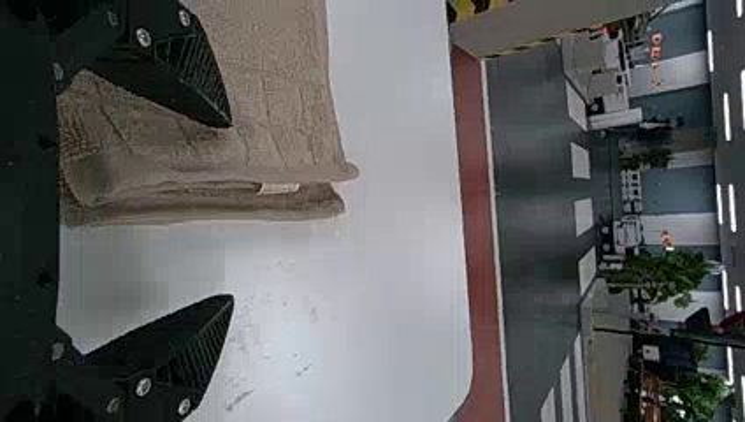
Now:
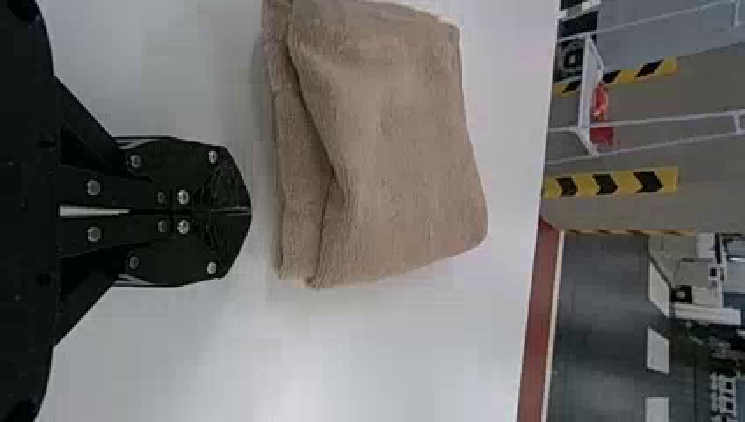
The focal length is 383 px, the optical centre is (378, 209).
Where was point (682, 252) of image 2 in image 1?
[592, 63]
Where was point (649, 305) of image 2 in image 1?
[569, 122]
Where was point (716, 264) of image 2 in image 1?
[621, 72]
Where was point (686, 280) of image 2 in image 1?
[597, 92]
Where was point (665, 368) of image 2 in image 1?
[586, 174]
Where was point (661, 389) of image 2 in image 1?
[585, 192]
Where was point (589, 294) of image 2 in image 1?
[517, 120]
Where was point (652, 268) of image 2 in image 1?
[568, 86]
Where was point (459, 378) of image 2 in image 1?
[380, 92]
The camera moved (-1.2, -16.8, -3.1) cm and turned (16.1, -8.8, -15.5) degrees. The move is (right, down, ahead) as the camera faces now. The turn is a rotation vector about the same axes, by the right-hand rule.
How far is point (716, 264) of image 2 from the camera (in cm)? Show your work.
In image 1: (621, 72)
Lens distortion: small
With the camera's turn undone = (621, 72) rotated by (-16.1, 8.8, 15.5) degrees = (718, 257)
Shift in y = 257 - 264 = -7 px, too small to triangulate
Estimated depth ≈ 665.6 cm
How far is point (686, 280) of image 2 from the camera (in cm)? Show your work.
In image 1: (597, 92)
Lens distortion: small
With the camera's turn undone = (597, 92) rotated by (-16.1, 8.8, 15.5) degrees = (687, 271)
Shift in y = 271 - 280 = -9 px, too small to triangulate
Estimated depth ≈ 673.1 cm
